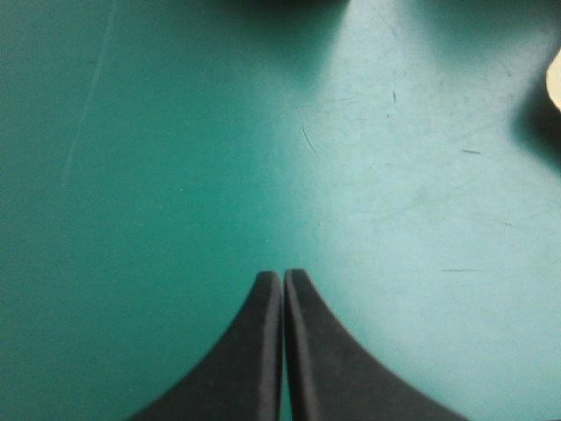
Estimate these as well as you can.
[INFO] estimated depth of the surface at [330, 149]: 0.233 meters.
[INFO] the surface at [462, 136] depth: 0.225 meters.
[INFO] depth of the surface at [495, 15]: 0.245 meters.
